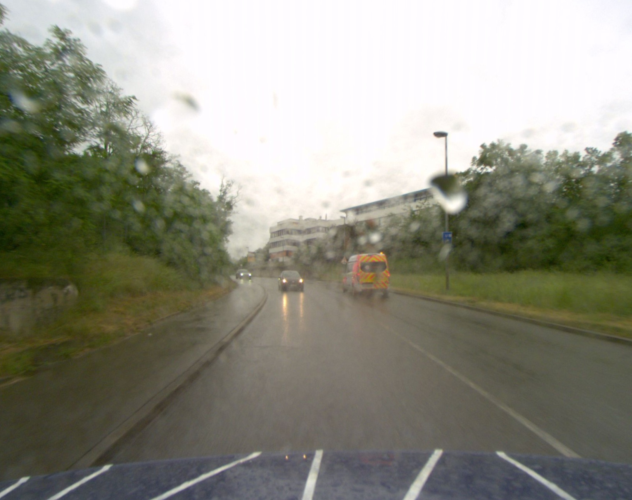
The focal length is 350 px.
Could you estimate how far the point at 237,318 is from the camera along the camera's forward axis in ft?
37.6

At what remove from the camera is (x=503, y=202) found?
89.4 ft

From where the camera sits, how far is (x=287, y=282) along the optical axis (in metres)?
26.0

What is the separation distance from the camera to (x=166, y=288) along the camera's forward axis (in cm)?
1342

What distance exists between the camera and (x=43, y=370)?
5464mm

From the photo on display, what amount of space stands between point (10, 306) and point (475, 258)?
27750mm

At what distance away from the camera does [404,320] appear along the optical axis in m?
10.8

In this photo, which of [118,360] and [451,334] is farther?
[451,334]

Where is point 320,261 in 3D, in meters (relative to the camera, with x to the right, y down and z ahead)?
(0.73, 2.05, 59.16)

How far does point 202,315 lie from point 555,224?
24.1m

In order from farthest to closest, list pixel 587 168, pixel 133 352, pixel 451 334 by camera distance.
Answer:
pixel 587 168 > pixel 451 334 > pixel 133 352

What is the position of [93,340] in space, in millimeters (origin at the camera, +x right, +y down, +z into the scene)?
(-4465, 1821, 7037)

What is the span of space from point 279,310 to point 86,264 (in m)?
6.72

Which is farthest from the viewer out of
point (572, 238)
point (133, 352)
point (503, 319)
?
point (572, 238)

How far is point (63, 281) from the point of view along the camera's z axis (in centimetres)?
834

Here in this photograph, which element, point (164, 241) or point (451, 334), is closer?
point (451, 334)

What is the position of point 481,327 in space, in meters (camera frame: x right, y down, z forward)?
(4.31, 2.03, 9.01)

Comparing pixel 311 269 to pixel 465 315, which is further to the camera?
pixel 311 269

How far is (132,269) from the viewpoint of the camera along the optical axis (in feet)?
41.9

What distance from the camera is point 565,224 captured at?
2277 cm

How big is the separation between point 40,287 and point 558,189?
124ft

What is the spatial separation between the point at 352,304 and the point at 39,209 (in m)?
11.7

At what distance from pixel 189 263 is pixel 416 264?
2803 cm
